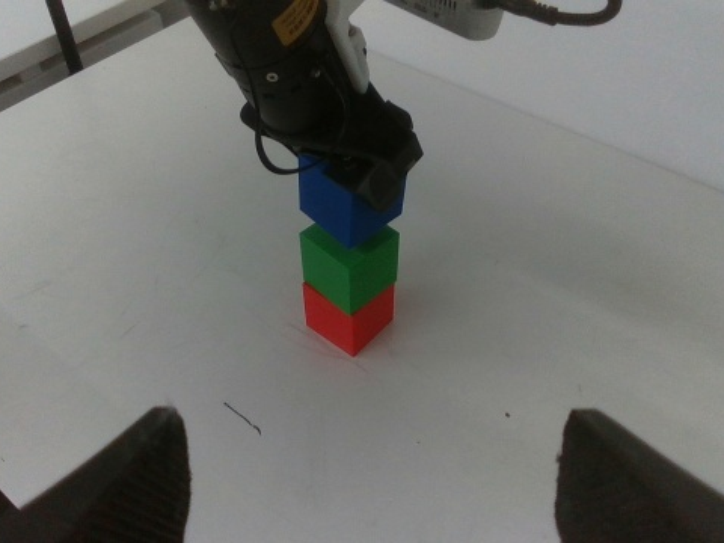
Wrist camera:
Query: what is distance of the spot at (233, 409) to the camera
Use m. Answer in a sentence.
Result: From where the picture was taken, the spot at (233, 409) is about 0.485 meters away.
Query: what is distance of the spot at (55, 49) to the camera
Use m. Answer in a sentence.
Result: From where the picture was taken, the spot at (55, 49) is about 0.880 meters away.
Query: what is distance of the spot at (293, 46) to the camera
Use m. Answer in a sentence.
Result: From where the picture was taken, the spot at (293, 46) is about 0.296 meters away.
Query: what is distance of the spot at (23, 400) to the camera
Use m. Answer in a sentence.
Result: From where the picture was taken, the spot at (23, 400) is about 0.486 meters away.
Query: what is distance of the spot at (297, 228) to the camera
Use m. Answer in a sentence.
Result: From where the picture was taken, the spot at (297, 228) is about 0.616 meters away.
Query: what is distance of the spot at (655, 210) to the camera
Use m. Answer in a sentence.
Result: From where the picture was taken, the spot at (655, 210) is about 0.645 meters away.
